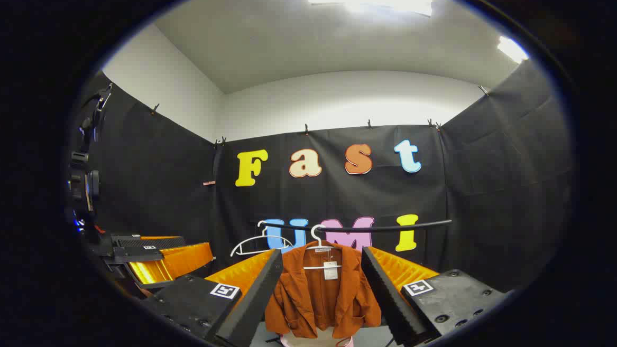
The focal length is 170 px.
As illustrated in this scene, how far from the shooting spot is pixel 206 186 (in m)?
1.15

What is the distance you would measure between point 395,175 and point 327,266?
823mm

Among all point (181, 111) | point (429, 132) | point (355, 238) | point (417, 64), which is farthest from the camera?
point (417, 64)

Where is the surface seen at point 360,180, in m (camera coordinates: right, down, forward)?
(0.344, 0.056, 1.072)

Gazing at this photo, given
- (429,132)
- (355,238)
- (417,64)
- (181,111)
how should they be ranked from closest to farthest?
(355,238) → (429,132) → (181,111) → (417,64)

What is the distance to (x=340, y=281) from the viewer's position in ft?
1.61

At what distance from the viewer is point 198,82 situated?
144.3 cm

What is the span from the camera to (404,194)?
0.99 m

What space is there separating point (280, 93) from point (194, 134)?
120.8cm

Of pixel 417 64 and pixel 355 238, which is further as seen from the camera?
pixel 417 64

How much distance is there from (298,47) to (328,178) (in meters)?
1.76

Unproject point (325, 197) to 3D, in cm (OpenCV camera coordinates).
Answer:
(11.2, 17.5, 107.8)

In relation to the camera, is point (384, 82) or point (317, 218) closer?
point (317, 218)

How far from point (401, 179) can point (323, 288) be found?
0.90 m

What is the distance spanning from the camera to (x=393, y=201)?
98.9cm

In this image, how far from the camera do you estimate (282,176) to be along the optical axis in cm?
116.7

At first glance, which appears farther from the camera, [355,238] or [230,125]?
[230,125]

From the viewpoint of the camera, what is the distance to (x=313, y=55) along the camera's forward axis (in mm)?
1577

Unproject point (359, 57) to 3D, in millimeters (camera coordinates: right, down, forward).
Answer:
(614, -1671, 1586)

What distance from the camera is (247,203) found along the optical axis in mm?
1146

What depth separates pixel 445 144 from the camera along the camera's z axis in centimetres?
98.9

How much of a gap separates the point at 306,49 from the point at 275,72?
0.56m

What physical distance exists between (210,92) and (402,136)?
227.2cm
